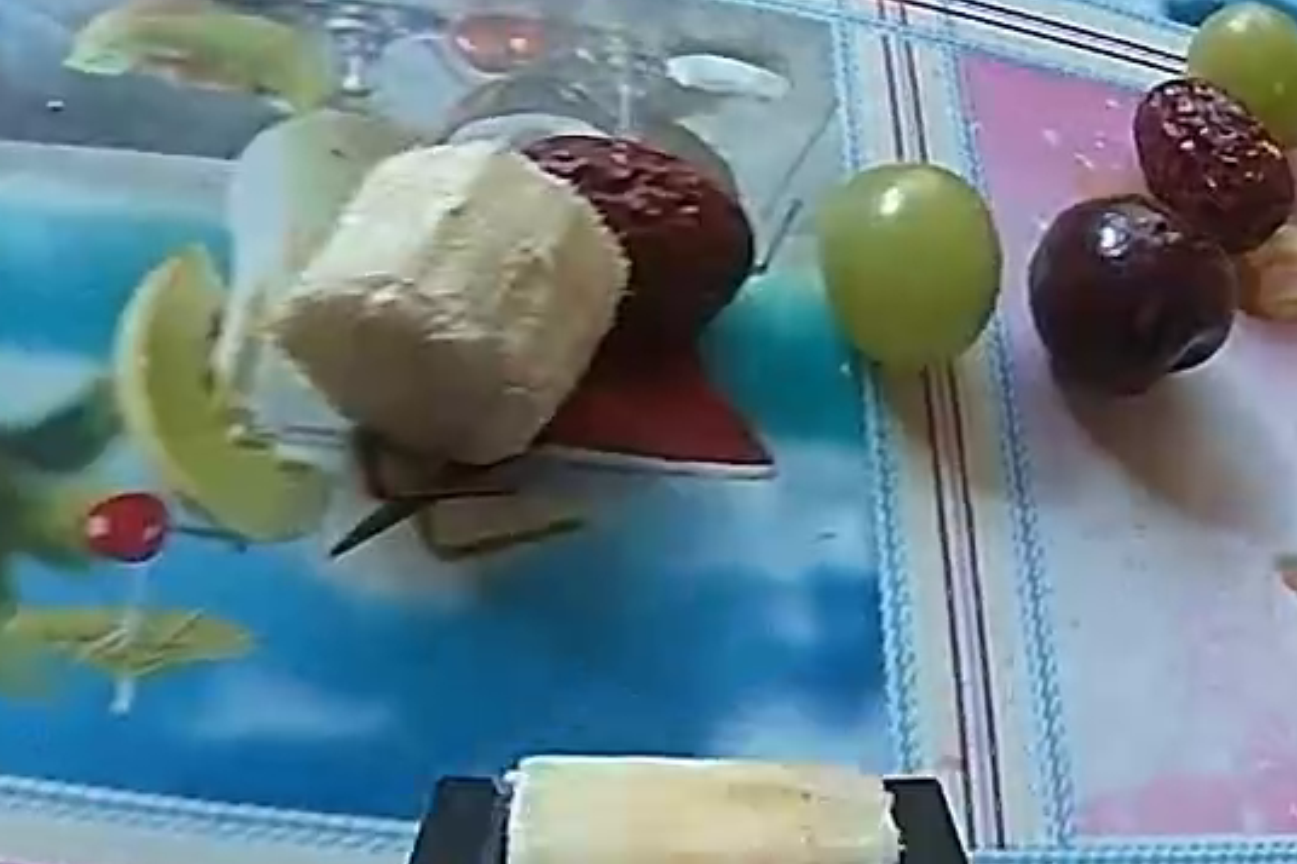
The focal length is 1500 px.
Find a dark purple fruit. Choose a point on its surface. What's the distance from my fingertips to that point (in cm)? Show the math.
Where the fingertips would meet: at (685, 825), depth ≈ 13.1 cm
Dark purple fruit: at (1128, 291), depth ≈ 18.9 cm
Ahead = object depth - fingertip depth = 18.9 - 13.1 = 5.8 cm
Right of the fingertips ≈ 5.8 cm
Down from the fingertips ≈ -5.4 cm
Straight-line distance = √(ahead² + right² + down²) = √(5.8² + 5.8² + (-5.4)²) = 9.8 cm
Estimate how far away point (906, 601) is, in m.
0.18
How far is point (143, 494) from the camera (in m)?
0.16
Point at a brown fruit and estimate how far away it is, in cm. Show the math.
Location: (683, 235)
Edge pixels: (615, 139), (698, 332)
Size in pixels = √((698 - 615)² + (332 - 139)²) = 210 px
True size ≈ 2.5 cm
Distance from the camera = focal length × true size / size in pixels = 1500 × 2.5 / 210 = 17.9 cm
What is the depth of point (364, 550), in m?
0.16
